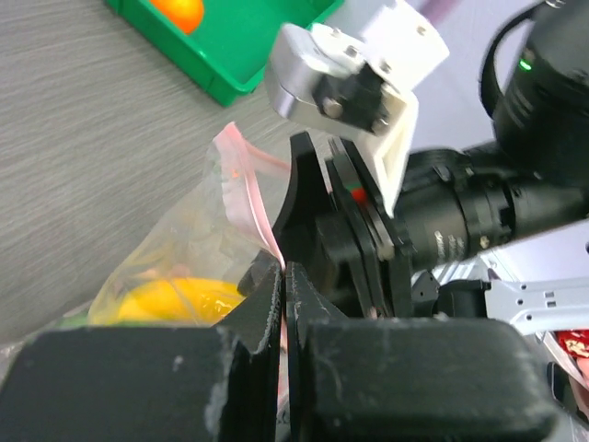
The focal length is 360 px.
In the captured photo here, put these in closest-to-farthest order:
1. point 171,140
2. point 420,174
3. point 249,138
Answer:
point 420,174 < point 171,140 < point 249,138

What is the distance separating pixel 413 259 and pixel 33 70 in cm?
46.2

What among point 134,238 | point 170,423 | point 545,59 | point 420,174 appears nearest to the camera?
point 170,423

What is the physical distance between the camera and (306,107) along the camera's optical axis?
0.13m

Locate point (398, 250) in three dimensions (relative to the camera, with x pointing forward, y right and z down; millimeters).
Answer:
(166, 47, 12)

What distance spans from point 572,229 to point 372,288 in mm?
660

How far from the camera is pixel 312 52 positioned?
12.6 cm

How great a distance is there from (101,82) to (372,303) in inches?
17.22

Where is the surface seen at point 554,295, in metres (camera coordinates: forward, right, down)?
(0.390, 0.283, 0.079)

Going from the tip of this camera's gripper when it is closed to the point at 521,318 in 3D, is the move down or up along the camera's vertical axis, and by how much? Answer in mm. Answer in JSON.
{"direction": "down", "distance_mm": 89}

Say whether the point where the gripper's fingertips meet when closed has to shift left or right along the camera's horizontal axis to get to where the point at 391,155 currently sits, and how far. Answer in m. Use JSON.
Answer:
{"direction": "right", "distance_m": 0.045}

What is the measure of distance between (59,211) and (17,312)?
105 millimetres

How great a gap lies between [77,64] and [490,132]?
0.64 metres

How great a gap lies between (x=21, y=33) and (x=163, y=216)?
0.871 feet

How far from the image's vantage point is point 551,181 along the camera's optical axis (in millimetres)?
170

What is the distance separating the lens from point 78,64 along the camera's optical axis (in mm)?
433

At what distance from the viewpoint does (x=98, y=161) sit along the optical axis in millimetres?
408

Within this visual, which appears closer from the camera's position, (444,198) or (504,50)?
(444,198)

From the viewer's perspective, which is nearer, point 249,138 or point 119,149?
point 119,149

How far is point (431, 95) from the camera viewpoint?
0.67 meters

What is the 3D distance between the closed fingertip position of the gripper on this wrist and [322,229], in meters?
0.03

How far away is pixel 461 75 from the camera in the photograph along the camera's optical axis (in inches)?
24.43

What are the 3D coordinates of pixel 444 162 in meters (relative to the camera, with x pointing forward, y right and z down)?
(0.185, 0.076, -0.031)

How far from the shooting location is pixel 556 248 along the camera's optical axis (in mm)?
673

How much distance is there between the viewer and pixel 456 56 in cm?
61.0

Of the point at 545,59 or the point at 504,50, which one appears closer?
the point at 545,59

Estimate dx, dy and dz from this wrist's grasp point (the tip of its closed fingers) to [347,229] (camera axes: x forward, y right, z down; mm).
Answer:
(20, 28, -15)
